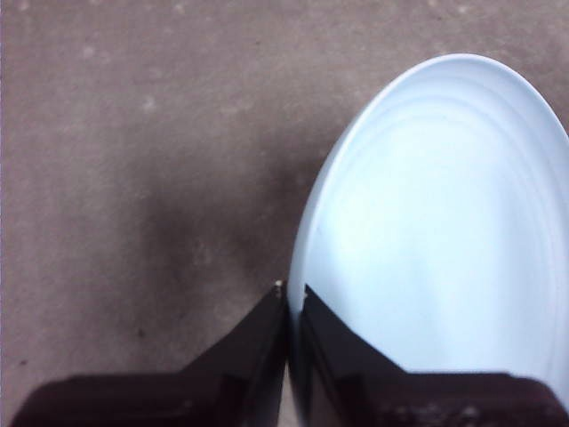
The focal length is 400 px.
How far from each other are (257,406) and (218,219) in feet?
0.840

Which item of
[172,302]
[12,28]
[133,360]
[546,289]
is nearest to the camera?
[546,289]

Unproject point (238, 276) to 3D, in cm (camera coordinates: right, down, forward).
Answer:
(-4.1, 4.8, 31.2)

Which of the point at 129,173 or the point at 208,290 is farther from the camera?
the point at 129,173

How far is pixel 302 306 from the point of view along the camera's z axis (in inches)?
4.38

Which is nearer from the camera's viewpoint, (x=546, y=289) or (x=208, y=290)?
(x=546, y=289)

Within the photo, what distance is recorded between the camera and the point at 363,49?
44.6 centimetres

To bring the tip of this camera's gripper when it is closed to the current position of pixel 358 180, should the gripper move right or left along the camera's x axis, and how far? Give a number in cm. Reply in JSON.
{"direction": "right", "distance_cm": 2.8}

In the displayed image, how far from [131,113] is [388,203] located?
275 millimetres

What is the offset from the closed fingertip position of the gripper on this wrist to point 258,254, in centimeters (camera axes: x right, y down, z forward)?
(-2.6, 0.6, 18.9)

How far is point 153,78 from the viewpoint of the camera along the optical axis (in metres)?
0.382

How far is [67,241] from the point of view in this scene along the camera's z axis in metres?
0.303

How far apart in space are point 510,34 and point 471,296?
438 millimetres

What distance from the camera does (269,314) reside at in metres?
0.105

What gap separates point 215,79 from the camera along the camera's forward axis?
15.52 inches

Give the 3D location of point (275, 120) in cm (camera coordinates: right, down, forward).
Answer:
(-1.5, -8.9, 38.4)

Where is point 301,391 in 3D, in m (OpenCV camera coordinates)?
(0.003, 0.049, 0.112)

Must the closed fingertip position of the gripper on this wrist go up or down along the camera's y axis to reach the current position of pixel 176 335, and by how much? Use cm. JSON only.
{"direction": "down", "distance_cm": 5.9}

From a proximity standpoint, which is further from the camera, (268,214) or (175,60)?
(175,60)

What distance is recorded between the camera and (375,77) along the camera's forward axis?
431 millimetres

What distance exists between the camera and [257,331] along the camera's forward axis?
9.6 centimetres

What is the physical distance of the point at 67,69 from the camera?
1.215ft

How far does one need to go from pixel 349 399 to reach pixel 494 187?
0.594 feet

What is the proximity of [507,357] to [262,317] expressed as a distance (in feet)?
0.539

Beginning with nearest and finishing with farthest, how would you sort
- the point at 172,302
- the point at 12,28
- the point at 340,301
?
the point at 340,301 < the point at 172,302 < the point at 12,28

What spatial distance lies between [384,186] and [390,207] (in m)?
0.010

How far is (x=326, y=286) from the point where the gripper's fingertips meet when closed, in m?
0.024
